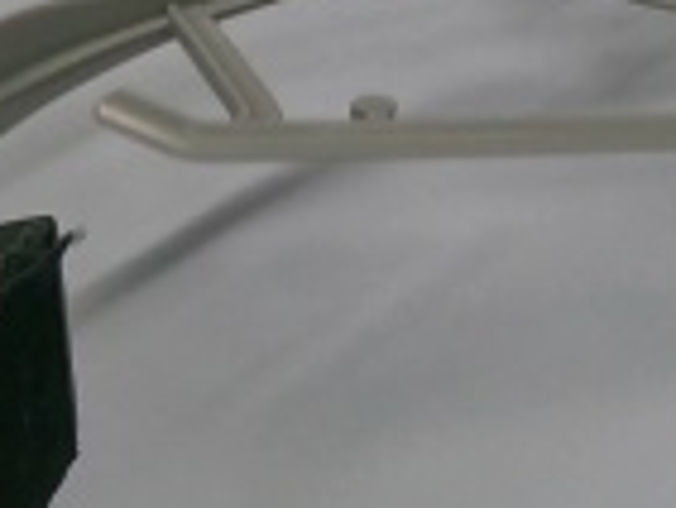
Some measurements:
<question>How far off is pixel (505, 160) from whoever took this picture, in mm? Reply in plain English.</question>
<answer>It's roughly 308 mm from the lens.</answer>
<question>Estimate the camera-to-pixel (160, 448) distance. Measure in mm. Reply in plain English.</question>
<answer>Looks like 247 mm.</answer>
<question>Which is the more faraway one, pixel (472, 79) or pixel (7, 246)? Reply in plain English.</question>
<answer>Pixel (472, 79) is deeper.</answer>
